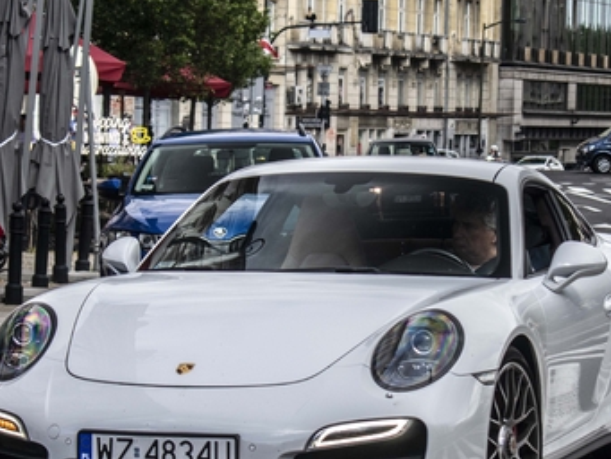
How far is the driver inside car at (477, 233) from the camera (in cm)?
756.6
